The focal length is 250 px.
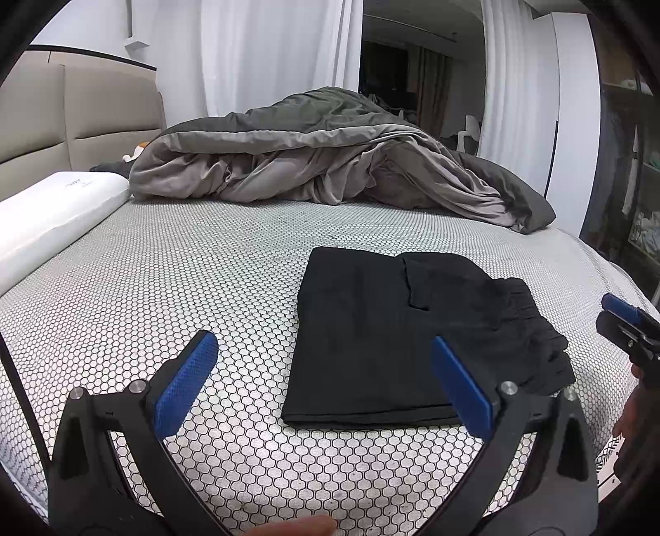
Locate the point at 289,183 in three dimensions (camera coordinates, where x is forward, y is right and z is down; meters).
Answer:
(0.627, -0.086, -0.222)

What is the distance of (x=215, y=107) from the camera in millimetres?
1515

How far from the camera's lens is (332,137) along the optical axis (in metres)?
0.58

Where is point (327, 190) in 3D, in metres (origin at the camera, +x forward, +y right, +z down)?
(0.665, 0.012, -0.215)

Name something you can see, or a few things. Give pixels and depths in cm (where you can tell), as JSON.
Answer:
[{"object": "pants", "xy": [395, 337]}, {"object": "bed", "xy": [173, 288]}, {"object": "grey duvet", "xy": [330, 161], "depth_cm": 62.5}, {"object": "white pillow", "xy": [54, 210]}]

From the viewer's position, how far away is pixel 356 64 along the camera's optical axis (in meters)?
1.47

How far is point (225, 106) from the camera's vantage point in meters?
1.56

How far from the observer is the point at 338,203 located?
700mm

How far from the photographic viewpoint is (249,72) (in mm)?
1387

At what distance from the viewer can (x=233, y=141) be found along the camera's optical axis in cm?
55.1

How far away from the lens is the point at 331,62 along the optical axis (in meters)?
1.40
